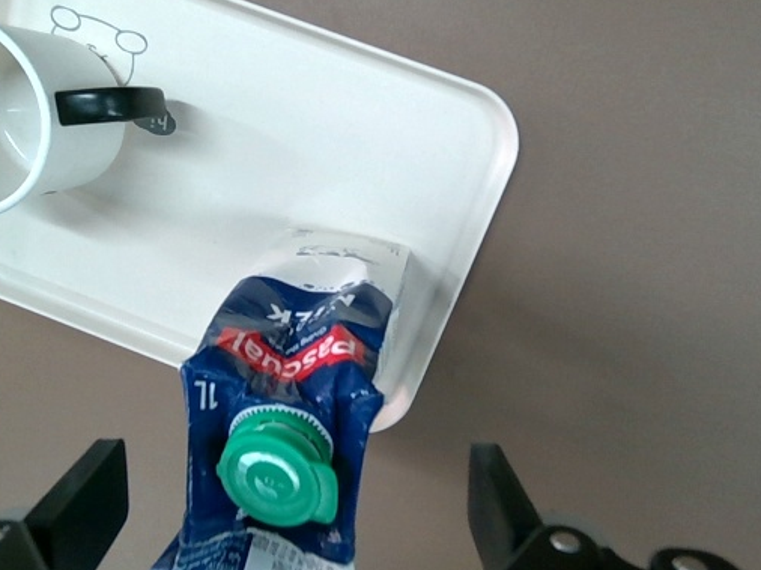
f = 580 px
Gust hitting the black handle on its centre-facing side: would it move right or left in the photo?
left
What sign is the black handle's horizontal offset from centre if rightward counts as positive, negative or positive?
negative
